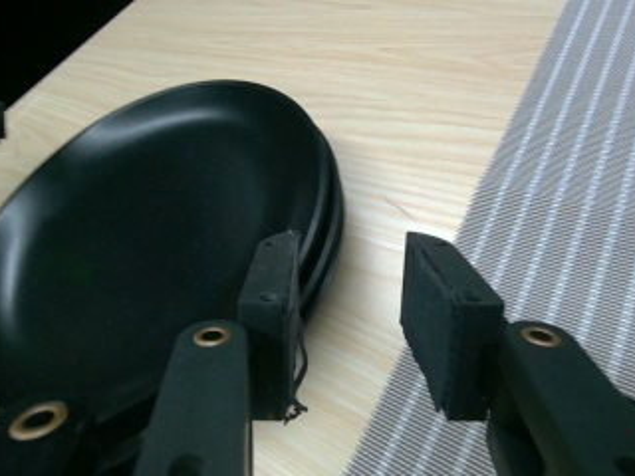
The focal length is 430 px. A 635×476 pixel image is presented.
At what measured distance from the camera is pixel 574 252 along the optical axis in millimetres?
196

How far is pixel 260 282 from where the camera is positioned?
0.261ft

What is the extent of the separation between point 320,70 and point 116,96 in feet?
0.683

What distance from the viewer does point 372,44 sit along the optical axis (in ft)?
1.102

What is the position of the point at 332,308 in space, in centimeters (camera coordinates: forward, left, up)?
(21.5, -0.7, -3.5)

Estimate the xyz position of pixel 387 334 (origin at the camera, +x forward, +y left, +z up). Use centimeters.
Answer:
(19.9, -3.2, -4.4)

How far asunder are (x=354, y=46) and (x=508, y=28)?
0.369ft

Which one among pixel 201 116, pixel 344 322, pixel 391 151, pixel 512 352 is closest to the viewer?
pixel 512 352

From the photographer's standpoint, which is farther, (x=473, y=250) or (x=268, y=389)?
(x=473, y=250)

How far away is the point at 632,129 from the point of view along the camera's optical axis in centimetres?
22.4

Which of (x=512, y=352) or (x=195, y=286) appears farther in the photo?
(x=195, y=286)

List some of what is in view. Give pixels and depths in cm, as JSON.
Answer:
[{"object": "mat", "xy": [610, 199], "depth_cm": 20.6}, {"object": "plates", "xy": [141, 229], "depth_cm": 26.5}]

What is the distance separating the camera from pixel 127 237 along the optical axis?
0.265m

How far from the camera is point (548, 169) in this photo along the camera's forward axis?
225 mm

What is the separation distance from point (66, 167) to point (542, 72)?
1.029 feet

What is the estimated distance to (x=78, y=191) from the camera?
0.285 metres

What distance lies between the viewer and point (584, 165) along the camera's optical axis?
0.724 feet

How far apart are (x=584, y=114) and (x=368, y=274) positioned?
5.99 inches
